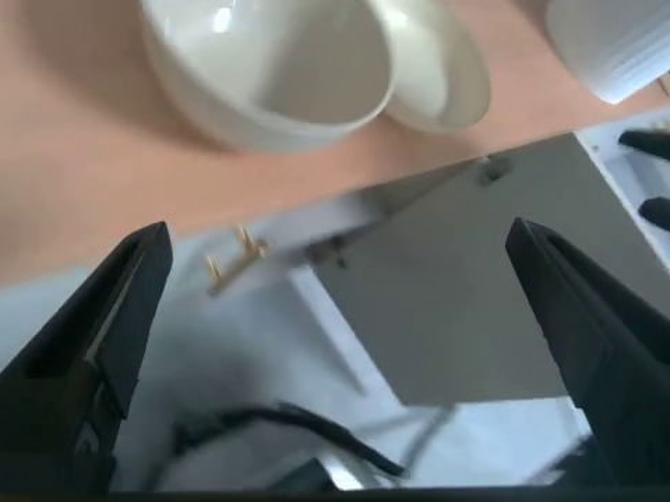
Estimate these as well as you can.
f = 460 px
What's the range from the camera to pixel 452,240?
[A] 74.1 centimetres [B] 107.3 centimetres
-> A
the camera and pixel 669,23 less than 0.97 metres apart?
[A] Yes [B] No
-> A
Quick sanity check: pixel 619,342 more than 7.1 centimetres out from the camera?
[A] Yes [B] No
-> A
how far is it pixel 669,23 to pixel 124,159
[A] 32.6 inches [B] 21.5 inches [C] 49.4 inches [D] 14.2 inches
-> B
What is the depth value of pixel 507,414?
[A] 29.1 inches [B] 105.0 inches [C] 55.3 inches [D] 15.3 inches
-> C
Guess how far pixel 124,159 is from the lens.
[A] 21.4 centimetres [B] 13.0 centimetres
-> A
